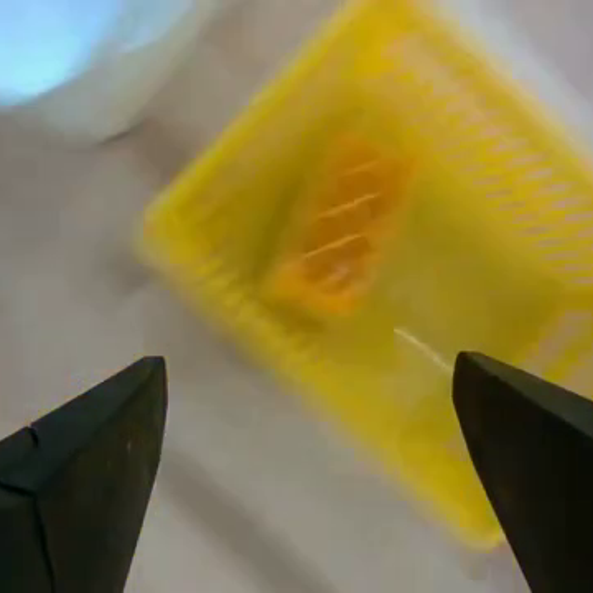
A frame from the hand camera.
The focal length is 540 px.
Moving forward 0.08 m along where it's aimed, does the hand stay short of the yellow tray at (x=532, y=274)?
Yes.
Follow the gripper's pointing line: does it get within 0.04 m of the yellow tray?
No.
